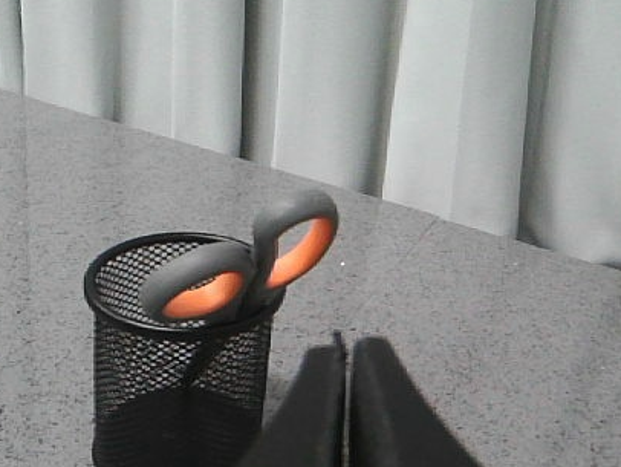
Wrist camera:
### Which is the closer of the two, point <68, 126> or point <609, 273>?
Point <609, 273>.

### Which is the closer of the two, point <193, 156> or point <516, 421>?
Point <516, 421>.

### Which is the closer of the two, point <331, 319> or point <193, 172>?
Point <331, 319>.

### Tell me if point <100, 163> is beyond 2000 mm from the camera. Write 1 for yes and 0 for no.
0

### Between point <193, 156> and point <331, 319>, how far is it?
About 292 mm.

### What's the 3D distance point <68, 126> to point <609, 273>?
About 533 mm.

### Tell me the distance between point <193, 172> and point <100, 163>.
About 83 mm.

